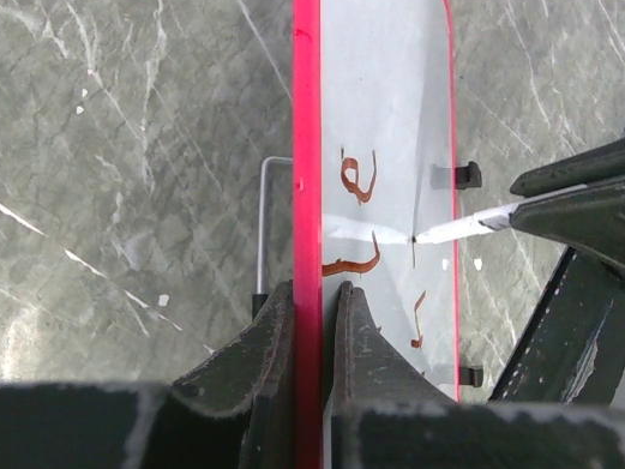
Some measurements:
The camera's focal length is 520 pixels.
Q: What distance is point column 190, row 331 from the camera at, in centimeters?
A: 32.5 cm
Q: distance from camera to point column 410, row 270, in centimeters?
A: 23.0 cm
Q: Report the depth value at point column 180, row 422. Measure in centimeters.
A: 3.9 cm
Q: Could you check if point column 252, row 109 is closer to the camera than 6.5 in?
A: No
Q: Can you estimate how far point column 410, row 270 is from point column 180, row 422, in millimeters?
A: 198 mm
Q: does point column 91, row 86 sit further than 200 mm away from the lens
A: Yes
